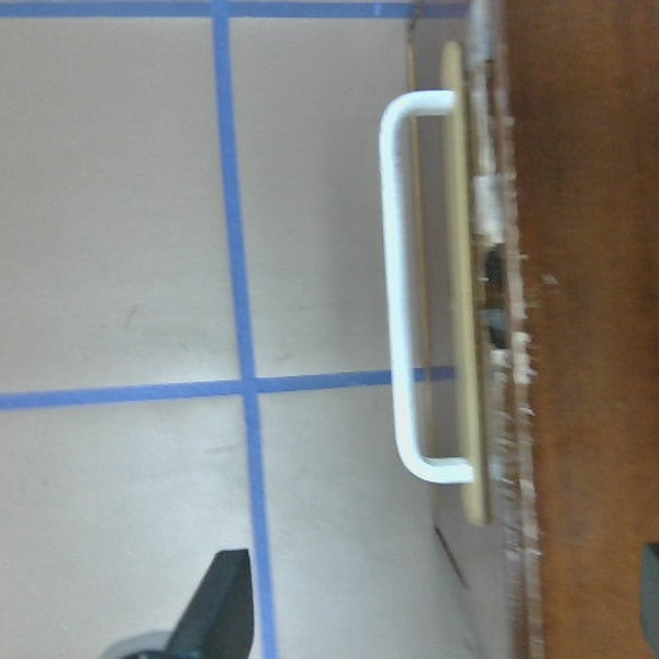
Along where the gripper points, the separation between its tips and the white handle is 13.1 centimetres.
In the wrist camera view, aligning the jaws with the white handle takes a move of 0.2 centimetres to the left and 14.2 centimetres up.
